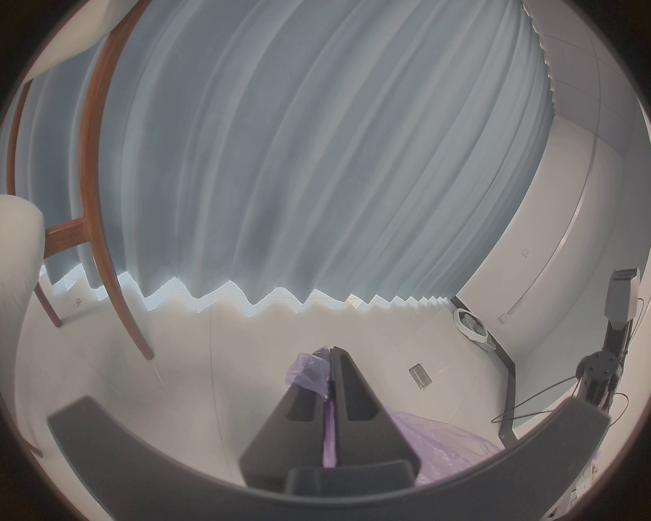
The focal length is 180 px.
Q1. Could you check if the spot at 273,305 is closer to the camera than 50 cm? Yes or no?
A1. No.

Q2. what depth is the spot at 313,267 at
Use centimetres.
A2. 64.5 cm.

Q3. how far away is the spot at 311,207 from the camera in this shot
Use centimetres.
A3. 51.5 cm.

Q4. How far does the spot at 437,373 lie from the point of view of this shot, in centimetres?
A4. 72.7 cm.

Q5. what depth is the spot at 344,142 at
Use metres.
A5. 0.426 m.

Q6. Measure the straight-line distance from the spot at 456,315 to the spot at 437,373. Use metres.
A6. 0.905 m.

